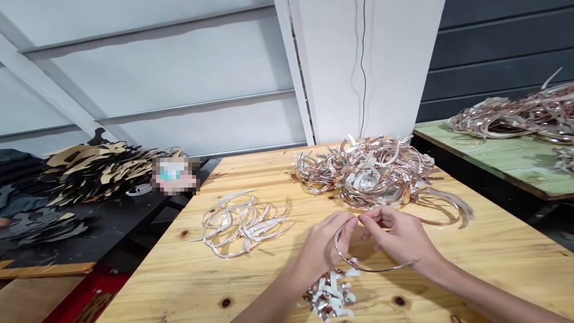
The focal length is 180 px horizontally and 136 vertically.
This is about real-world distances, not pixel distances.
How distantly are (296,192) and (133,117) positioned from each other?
2.872ft

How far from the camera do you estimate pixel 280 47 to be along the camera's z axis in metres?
0.598

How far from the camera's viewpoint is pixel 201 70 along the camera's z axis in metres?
0.744

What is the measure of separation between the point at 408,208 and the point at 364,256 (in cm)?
17.2

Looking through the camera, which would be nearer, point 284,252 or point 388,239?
point 388,239

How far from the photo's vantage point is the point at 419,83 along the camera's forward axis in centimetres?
63.7

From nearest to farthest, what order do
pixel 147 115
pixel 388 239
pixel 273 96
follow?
pixel 388 239, pixel 273 96, pixel 147 115

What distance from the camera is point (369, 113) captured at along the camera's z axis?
28.78 inches

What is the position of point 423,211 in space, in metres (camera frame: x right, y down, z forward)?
(0.304, 0.148, 0.371)

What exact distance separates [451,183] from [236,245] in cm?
56.7

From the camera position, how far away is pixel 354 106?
28.17 inches

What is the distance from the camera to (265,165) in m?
0.728

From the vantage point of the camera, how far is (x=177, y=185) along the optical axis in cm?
67.9

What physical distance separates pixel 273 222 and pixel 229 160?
0.513 meters

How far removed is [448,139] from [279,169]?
25.28 inches

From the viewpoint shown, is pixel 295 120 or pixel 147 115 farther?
pixel 147 115

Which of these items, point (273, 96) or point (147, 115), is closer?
point (273, 96)

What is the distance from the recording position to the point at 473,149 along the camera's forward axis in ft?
1.742

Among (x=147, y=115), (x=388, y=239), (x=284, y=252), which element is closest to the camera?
(x=388, y=239)

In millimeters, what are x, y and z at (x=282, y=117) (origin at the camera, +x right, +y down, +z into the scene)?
(-20, -260, 811)

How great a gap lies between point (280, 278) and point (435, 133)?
0.830 m

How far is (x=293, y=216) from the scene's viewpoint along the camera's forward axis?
0.433 m

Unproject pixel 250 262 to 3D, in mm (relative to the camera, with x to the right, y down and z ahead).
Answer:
(-70, 262, 348)
